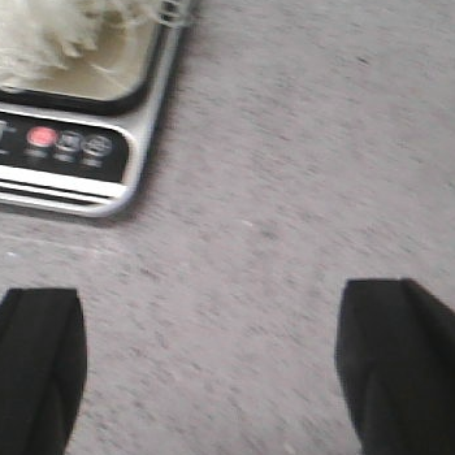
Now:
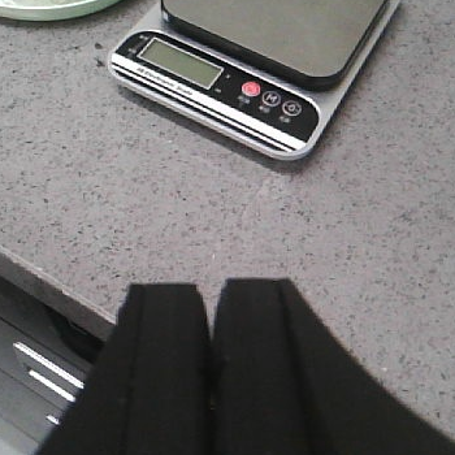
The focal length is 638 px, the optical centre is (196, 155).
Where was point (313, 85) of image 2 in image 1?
[117, 108]
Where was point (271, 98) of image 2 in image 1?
[69, 140]
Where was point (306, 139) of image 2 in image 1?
[123, 181]
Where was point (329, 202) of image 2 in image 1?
[174, 244]
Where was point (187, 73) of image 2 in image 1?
out of view
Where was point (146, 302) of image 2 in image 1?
on the gripper
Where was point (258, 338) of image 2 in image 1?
on the gripper
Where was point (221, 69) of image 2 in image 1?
[1, 122]
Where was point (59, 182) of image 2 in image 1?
out of view
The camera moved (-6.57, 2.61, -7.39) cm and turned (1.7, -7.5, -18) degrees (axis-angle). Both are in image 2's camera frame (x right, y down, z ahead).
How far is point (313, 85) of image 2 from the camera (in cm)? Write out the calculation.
Match in image 1: (117, 108)
Lens distortion: small
Corrected for the turn = (117, 108) rotated by (-1.7, 7.5, 18) degrees = (215, 118)
Disparity in x = 215 - 313 = -98 px
Pixels from centre = 215 - 196 = 19 px
Depth = (focal length × move right - pixels from centre × move ahead) / disparity = (638 × (-6.57) - 19 × (-7.39)) / (-98) = (-4191.66 - (-140.41)) / (-98) = -4051.25 / (-98) = 41.3 cm
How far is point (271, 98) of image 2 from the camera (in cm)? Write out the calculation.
Match in image 1: (69, 140)
Lens distortion: small
Corrected for the turn = (69, 140) rotated by (-1.7, 7.5, 18) degrees = (161, 134)
Disparity in x = 161 - 271 = -110 px
Pixels from centre = 161 - 196 = -35 px
Depth = (focal length × move right - pixels from centre × move ahead) / disparity = (638 × (-6.57) - (-35) × (-7.39)) / (-110) = (-4191.66 - 258.65) / (-110) = -4450.31 / (-110) = 40.5 cm
